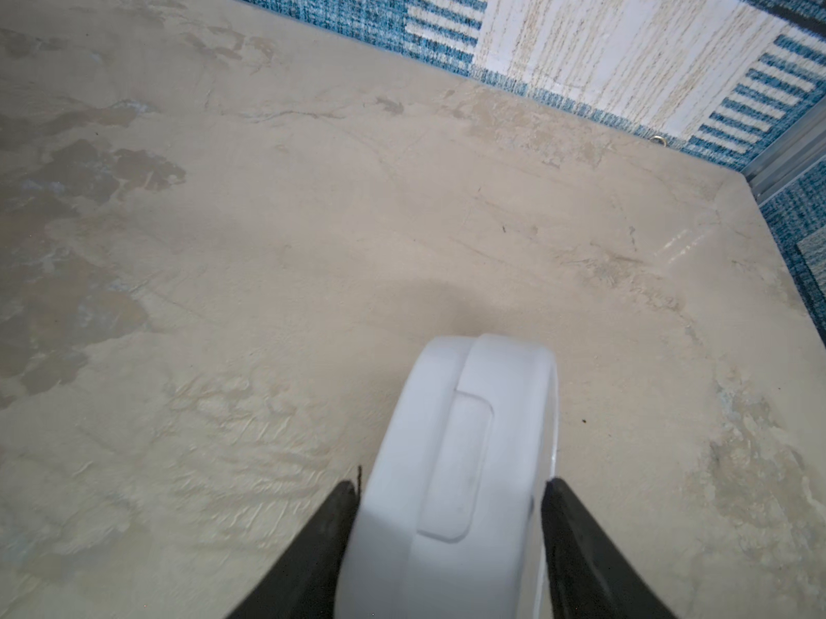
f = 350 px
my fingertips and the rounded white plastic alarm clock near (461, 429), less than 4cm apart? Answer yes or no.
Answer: Yes.
